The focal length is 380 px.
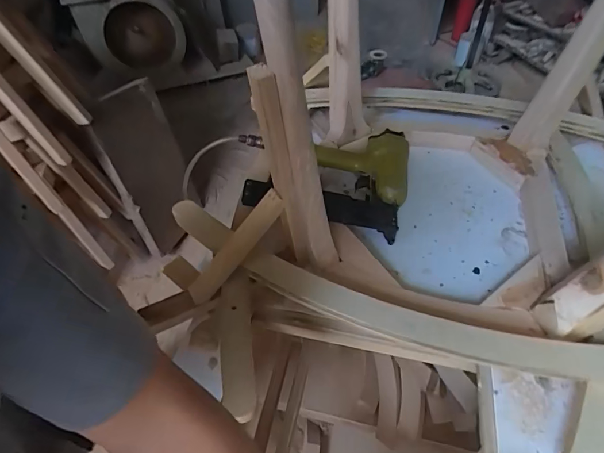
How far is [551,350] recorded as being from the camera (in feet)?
1.558

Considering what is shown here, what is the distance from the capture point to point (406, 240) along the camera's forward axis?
2.297 ft

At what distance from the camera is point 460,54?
97.09 inches

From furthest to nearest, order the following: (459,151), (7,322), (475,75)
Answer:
1. (475,75)
2. (459,151)
3. (7,322)

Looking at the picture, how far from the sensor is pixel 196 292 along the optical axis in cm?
60.0

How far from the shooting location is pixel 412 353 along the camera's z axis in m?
0.591

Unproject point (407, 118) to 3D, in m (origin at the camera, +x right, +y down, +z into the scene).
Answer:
(0.268, -0.274, 0.957)

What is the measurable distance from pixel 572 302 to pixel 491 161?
0.402 meters

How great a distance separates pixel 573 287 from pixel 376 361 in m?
0.530

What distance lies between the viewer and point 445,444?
860mm

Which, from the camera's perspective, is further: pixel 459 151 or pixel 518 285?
pixel 459 151

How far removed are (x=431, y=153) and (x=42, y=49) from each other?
106.2cm

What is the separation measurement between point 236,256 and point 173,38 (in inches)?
77.45

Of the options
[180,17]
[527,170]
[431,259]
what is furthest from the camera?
[180,17]

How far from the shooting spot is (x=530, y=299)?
1.835 feet

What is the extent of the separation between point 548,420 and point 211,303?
19.60 inches

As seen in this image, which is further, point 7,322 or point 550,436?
point 550,436

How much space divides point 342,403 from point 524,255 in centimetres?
55.6

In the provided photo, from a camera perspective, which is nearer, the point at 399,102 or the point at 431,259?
the point at 431,259

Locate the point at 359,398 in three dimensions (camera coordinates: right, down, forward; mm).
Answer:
(142, 421, 933)

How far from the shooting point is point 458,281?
25.63 inches

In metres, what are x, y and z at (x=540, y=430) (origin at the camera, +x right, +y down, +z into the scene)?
(0.309, 0.264, 0.480)

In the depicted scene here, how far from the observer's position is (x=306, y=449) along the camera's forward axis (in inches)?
44.63
